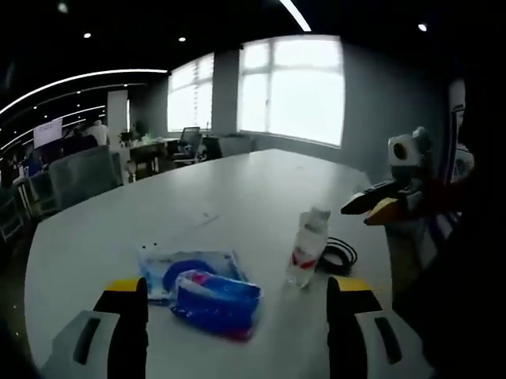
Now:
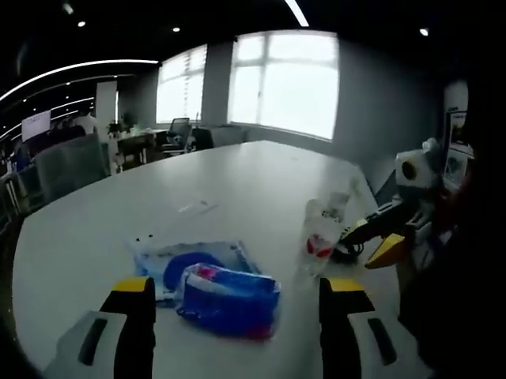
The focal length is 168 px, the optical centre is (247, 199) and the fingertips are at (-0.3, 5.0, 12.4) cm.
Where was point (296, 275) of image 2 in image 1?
[284, 283]
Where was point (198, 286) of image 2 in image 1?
[189, 289]
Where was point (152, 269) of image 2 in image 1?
[154, 273]
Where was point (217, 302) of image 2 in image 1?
[205, 304]
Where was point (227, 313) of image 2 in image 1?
[212, 314]
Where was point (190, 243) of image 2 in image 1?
[188, 252]
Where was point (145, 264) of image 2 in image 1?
[149, 268]
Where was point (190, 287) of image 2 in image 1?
[183, 289]
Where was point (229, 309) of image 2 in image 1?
[214, 310]
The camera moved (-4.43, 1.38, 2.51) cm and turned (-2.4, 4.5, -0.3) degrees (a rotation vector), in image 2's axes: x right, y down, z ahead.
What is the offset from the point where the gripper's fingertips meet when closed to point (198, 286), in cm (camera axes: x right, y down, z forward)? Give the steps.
Same point in image 1: (189, 289)
Lens distortion: too large to triangulate
Depth ≈ 20.1 cm
Right of the camera ≈ -6.8 cm
Down from the camera ≈ 12.1 cm
Offset = (right, down, depth) − fingertips = (-6.8, 12.1, 20.1) − (-0.3, 5.0, 12.4) = (-6.5, 7.1, 7.7) cm
Is that point where the fingertips would close? no
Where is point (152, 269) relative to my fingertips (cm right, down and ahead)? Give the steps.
Same point in image 1: (154, 273)
Lens distortion: too large to triangulate
Depth ≈ 24.8 cm
Right of the camera ≈ -17.1 cm
Down from the camera ≈ 12.7 cm
Offset = (right, down, depth) − fingertips = (-17.1, 12.7, 24.8) − (-0.3, 5.0, 12.4) = (-16.8, 7.7, 12.4) cm
Is that point where the fingertips would close? no
